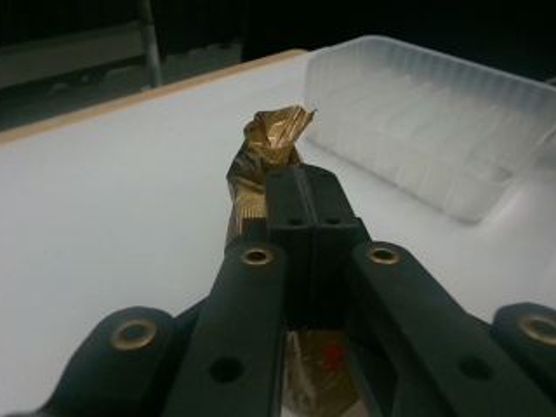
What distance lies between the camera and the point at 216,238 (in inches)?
12.21

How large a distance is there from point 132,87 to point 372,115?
1.97 meters

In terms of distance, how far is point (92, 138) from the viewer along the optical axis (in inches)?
16.68

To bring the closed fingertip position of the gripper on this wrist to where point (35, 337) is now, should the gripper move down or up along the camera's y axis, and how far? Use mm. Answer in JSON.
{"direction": "down", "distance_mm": 74}

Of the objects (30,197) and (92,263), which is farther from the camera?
(30,197)

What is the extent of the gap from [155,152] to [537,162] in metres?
0.44

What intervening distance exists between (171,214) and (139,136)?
5.99 inches

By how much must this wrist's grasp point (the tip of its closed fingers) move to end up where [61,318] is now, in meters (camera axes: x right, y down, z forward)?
(-0.150, 0.066, 0.129)

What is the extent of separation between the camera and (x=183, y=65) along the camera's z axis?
2395mm

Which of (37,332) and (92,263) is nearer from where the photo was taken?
(37,332)

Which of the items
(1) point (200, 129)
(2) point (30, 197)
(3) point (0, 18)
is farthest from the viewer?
(3) point (0, 18)

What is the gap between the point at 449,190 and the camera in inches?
13.24

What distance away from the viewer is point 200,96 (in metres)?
0.53

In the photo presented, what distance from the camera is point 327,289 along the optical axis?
91 millimetres

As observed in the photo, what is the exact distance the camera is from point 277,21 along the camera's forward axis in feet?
5.15

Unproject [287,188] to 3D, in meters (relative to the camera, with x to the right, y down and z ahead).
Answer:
(0.003, -0.006, 0.111)

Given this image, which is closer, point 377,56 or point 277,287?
point 277,287

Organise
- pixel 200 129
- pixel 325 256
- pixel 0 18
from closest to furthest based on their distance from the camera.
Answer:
pixel 325 256 < pixel 200 129 < pixel 0 18

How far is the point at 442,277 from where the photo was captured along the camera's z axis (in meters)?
0.29

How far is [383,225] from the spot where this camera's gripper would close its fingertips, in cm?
24.0

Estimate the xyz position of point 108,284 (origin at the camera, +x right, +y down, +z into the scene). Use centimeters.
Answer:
(-12.2, 5.4, 26.7)

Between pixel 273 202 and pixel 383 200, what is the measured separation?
0.29m

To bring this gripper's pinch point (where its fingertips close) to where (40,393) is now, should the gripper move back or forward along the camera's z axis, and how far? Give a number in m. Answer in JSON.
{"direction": "forward", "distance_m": 0.092}

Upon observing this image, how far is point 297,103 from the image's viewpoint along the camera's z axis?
0.54m

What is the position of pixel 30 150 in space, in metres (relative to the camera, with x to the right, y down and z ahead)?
(-0.266, -0.063, 0.396)

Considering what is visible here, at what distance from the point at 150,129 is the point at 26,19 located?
1.72 meters

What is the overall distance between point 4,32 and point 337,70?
180.9 cm
